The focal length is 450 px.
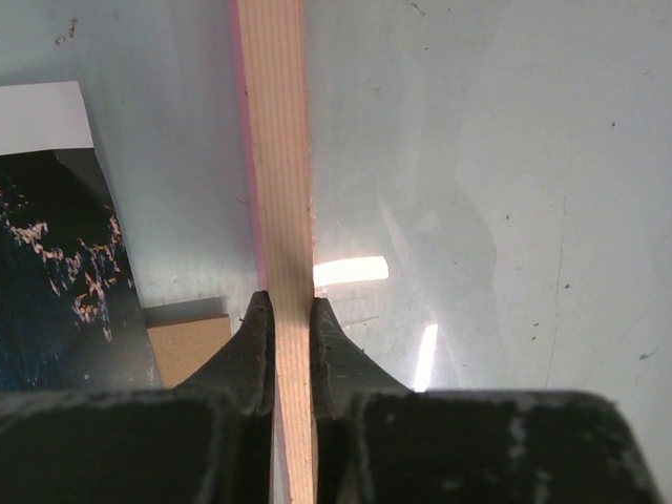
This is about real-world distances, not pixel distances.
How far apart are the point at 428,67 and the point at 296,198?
0.216 ft

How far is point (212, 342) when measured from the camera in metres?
0.159

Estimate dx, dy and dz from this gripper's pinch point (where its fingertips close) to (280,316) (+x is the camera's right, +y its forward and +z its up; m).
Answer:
(-0.005, -0.018, 0.000)

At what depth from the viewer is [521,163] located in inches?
6.96

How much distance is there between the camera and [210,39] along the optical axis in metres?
0.123

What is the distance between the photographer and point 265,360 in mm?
92

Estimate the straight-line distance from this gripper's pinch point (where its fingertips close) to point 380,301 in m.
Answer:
0.044

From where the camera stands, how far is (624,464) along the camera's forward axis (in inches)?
1.30

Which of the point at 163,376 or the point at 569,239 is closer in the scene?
the point at 163,376

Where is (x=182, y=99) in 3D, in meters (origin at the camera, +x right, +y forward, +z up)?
(-0.044, 0.126, 0.044)

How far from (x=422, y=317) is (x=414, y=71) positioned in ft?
0.321

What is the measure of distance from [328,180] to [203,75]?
5.1 cm

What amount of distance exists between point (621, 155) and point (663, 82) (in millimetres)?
30

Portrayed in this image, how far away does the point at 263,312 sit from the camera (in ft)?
0.404

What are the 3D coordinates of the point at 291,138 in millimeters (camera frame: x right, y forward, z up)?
(-12, 118, 30)

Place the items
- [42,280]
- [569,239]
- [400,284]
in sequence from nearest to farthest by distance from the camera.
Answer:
[42,280], [400,284], [569,239]

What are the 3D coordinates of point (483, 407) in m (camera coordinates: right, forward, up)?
(0.011, 0.034, -0.012)

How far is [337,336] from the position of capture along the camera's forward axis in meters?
0.106

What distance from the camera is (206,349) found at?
160mm

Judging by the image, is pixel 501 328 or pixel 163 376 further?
pixel 501 328

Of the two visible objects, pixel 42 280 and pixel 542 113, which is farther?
pixel 542 113

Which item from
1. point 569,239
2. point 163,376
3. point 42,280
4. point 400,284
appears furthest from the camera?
point 569,239

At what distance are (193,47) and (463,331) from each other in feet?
0.514

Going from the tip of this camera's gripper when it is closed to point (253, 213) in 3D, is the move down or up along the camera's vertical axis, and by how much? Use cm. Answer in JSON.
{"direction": "up", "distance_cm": 3.1}

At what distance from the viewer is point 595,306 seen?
0.228 meters

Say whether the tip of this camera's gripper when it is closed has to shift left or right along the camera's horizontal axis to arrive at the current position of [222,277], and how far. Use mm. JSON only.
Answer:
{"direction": "left", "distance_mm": 28}

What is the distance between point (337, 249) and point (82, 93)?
9.4cm
